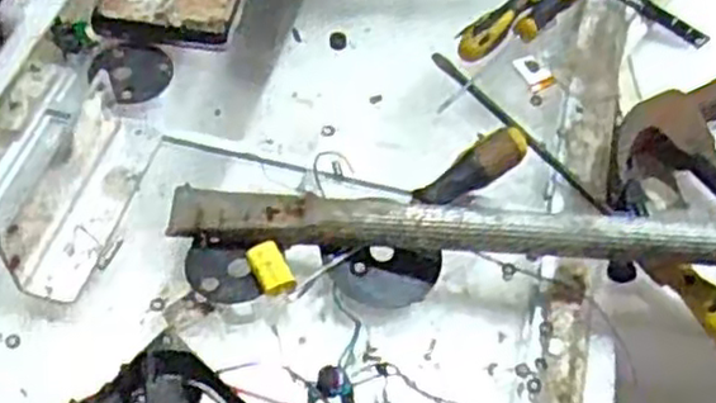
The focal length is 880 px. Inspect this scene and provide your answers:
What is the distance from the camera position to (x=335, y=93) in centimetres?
60.4

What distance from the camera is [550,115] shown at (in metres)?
0.599

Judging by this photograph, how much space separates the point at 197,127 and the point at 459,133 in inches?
6.83

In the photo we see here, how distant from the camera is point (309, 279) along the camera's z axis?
50.4 cm

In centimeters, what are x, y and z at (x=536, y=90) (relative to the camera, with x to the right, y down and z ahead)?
(12.3, -7.6, 60.6)

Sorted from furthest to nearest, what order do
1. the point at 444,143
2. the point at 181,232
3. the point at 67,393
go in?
the point at 444,143
the point at 181,232
the point at 67,393

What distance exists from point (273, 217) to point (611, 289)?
0.210m

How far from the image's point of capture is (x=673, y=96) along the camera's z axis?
586 mm

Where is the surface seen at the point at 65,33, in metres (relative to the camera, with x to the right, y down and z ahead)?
(-0.204, -0.117, 0.612)

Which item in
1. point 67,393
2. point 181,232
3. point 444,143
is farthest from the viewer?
point 444,143

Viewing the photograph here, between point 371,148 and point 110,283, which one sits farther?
point 371,148

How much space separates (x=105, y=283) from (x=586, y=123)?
1.067ft

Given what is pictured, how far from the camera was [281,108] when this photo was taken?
0.597 metres

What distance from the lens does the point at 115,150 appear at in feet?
1.852

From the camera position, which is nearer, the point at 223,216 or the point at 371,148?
the point at 223,216

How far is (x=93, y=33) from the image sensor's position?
61.4 cm

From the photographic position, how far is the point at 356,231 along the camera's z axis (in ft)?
1.646

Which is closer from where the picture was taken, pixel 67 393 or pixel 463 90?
pixel 67 393

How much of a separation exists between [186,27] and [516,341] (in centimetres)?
30.8

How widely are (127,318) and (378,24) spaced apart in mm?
285

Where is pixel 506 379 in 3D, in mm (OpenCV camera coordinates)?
(80, 97, 481)

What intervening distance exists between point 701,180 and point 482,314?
0.172 metres

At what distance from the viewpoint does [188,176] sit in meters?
0.553
